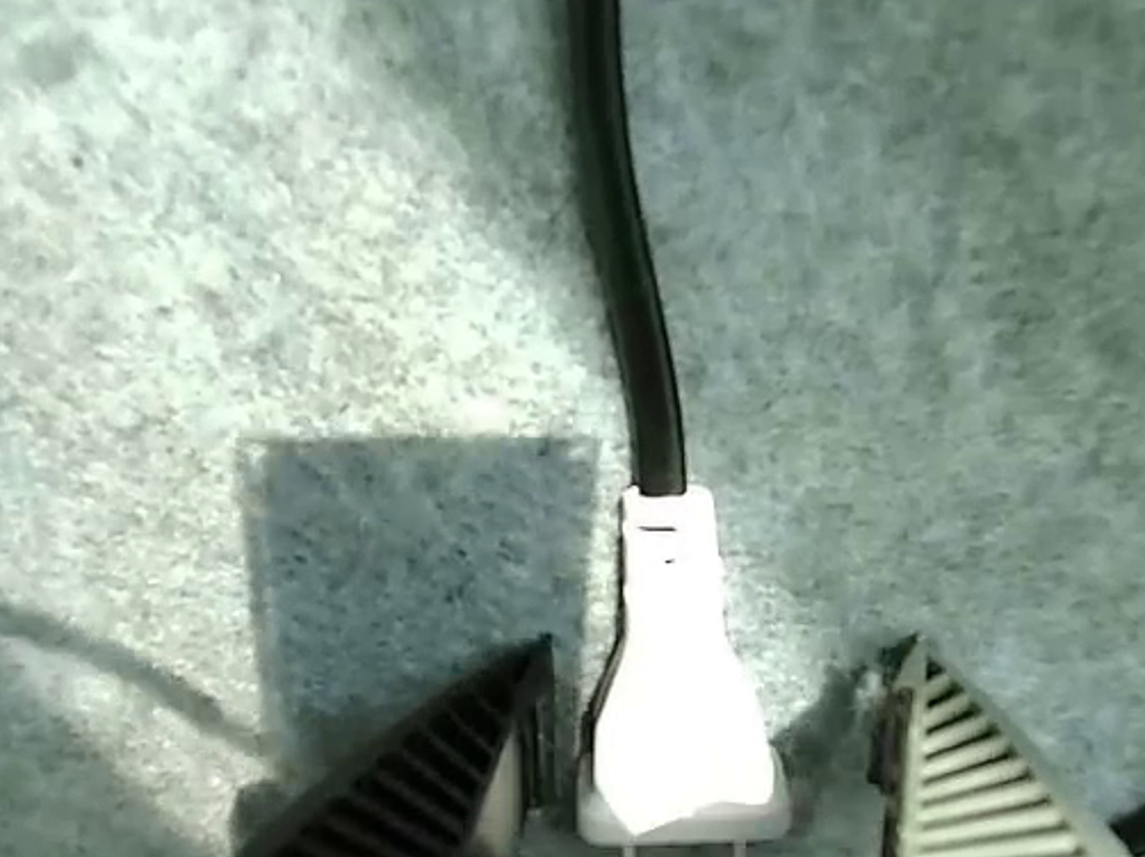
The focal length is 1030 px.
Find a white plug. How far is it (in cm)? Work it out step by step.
Position in the image: (683, 766)
Edge pixels: (684, 495), (684, 844)
Size in the image = 844 - 495 = 349 px
Physical size ≈ 4.0 cm
Depth = focal length × physical size / size in the image = 1030 × 4.0 / 349 = 11.8 cm
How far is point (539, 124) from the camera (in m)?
0.094
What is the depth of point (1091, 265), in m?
0.099
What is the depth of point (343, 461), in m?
0.108
